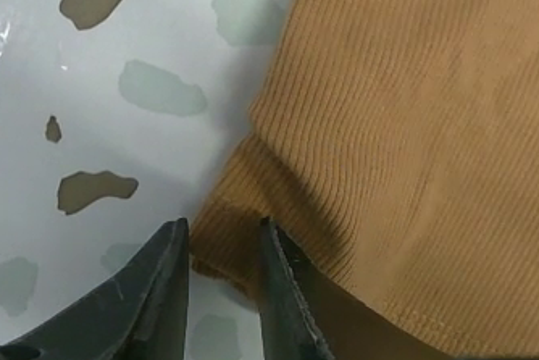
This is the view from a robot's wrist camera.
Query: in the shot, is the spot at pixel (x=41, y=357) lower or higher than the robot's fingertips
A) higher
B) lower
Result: B) lower
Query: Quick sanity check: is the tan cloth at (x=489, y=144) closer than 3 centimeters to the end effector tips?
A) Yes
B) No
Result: B) No
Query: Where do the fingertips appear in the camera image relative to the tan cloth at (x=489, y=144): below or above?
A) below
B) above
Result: A) below
